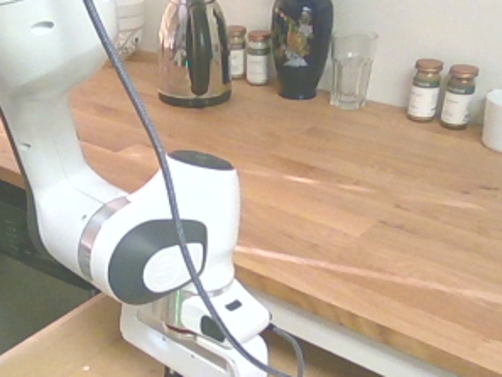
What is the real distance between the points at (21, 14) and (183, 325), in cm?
35.8
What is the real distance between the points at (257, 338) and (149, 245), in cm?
17.9
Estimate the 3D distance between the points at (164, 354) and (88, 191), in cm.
22.2
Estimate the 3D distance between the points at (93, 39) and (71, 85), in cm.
4.3
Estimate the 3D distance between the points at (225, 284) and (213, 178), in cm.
12.0
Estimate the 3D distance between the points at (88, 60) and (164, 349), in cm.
37.7
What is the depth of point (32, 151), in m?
0.605
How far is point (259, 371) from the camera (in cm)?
68.6
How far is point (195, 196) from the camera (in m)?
0.625
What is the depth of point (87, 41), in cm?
46.4
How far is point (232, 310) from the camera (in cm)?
67.8
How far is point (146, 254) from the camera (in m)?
0.581
